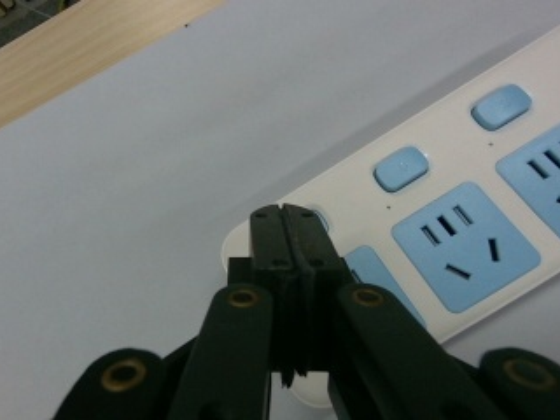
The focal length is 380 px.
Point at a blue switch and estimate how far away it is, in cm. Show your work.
Location: (501, 107)
Edges: (478, 122), (523, 92)
Apparent size = √((523 - 478)² + (122 - 92)²) = 54 px
Real size ≈ 1.9 cm
Distance from the camera = focal length × real size / apparent size = 380 × 1.9 / 54 = 13.4 cm
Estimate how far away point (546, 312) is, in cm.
13.9
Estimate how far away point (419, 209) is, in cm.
13.1
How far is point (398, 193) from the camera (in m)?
0.135
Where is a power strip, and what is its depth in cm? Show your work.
Location: (469, 205)
Edges: (439, 102), (548, 277)
Apparent size = √((548 - 439)² + (277 - 102)²) = 206 px
Real size ≈ 6.9 cm
Distance from the camera = focal length × real size / apparent size = 380 × 6.9 / 206 = 12.7 cm
